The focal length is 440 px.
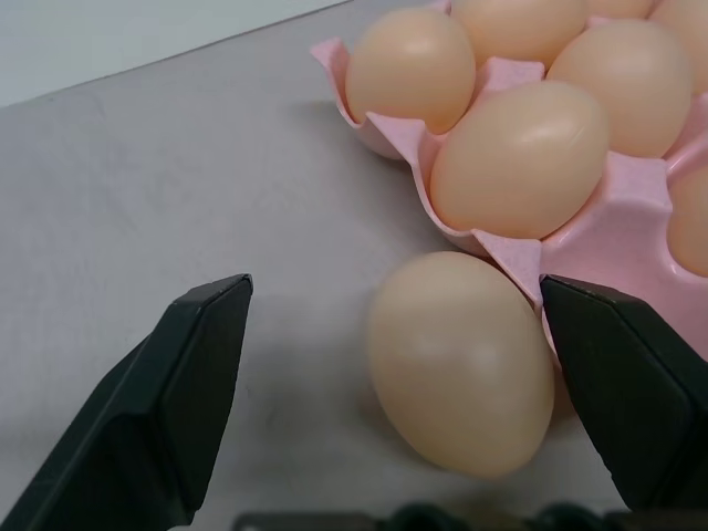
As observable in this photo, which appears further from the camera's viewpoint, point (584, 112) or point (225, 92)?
point (225, 92)

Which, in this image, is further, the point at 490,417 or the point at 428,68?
the point at 428,68

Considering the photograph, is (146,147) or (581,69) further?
(146,147)

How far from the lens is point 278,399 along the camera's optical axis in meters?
0.104

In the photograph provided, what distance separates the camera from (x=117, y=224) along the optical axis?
5.10 inches

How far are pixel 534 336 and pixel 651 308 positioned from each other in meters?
0.022

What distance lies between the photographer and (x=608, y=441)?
7.5cm

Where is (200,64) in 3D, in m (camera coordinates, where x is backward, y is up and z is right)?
(-0.174, 0.082, -0.062)

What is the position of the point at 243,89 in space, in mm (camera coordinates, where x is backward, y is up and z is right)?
(-168, 69, -43)

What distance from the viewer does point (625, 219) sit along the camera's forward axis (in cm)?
10.9

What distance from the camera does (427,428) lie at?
8.5 centimetres

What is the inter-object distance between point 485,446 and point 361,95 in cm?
9.5

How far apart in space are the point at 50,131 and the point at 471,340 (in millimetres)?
155

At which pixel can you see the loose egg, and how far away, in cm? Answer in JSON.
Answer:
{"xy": [462, 361], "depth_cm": 8.1}

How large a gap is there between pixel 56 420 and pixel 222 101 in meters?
0.119

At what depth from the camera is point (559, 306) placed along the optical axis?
90 millimetres

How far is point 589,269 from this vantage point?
112 millimetres

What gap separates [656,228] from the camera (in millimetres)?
110
